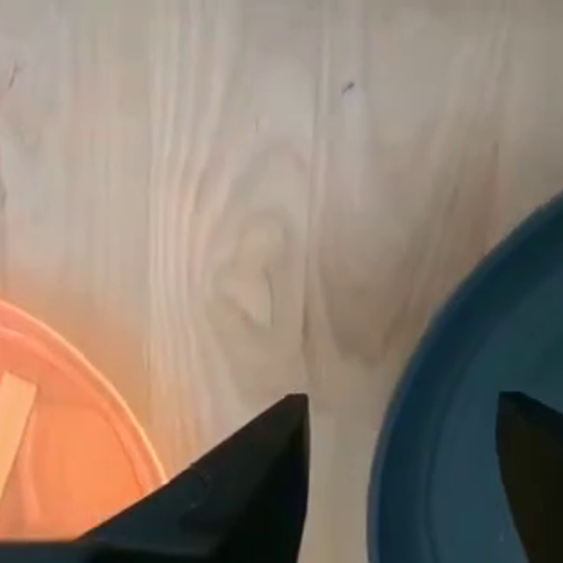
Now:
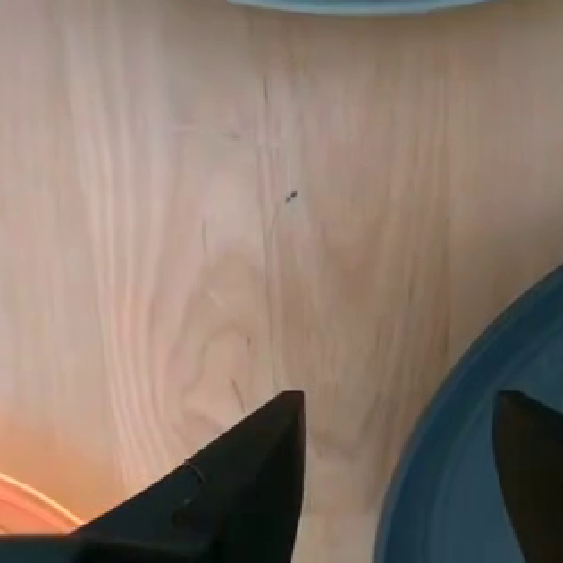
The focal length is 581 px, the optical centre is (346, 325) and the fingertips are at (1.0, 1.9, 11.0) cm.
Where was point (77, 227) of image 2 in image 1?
[140, 99]
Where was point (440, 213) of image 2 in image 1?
[494, 122]
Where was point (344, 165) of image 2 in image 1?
[404, 60]
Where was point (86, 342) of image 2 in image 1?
[134, 214]
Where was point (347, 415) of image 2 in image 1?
[373, 317]
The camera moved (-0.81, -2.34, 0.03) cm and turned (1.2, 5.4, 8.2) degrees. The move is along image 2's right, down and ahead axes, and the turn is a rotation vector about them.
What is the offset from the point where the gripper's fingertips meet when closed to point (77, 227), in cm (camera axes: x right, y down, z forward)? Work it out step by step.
Match in image 1: (140, 99)
Lens distortion: small
Corrected for the turn = (140, 99) rotated by (-1.2, -5.4, -8.2) degrees = (47, 140)
Parallax in y = 140 - 227 = -87 px
Pixels from centre = 140 - 325 = -185 px
Depth = (focal length * move down - pixels from centre * move ahead) / parallax = (581 * (-2.34) - (-185) * 0.03) / (-87) = (-1359.54 - (-5.55)) / (-87) = -1353.99 / (-87) = 15.6 cm
Right of the camera = (x - centre x) * depth / focal length = (77 - 346) * 15.6 / 581 = -7.2 cm
Down from the camera = (y - centre y) * depth / focal length = (227 - 325) * 15.6 / 581 = -2.6 cm
Offset = (right, down, depth) - fingertips = (-7.2, -2.6, 15.6) - (1.0, 1.9, 11.0) = (-8.2, -4.5, 4.6) cm
Would closing now pinch that exact spot? no
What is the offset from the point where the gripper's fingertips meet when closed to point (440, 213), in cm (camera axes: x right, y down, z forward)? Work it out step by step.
Match in image 1: (494, 122)
Lens distortion: small
Corrected for the turn = (494, 122) rotated by (-1.2, -5.4, -8.2) degrees = (408, 124)
Parallax in y = 124 - 213 = -89 px
Pixels from centre = 124 - 325 = -201 px
Depth = (focal length * move down - pixels from centre * move ahead) / parallax = (581 * (-2.34) - (-201) * 0.03) / (-89) = (-1359.54 - (-6.03)) / (-89) = -1353.51 / (-89) = 15.2 cm
Right of the camera = (x - centre x) * depth / focal length = (440 - 346) * 15.2 / 581 = 2.5 cm
Down from the camera = (y - centre y) * depth / focal length = (213 - 325) * 15.2 / 581 = -2.9 cm
Offset = (right, down, depth) - fingertips = (2.5, -2.9, 15.2) - (1.0, 1.9, 11.0) = (1.5, -4.8, 4.2) cm
Would closing now pinch that exact spot? no
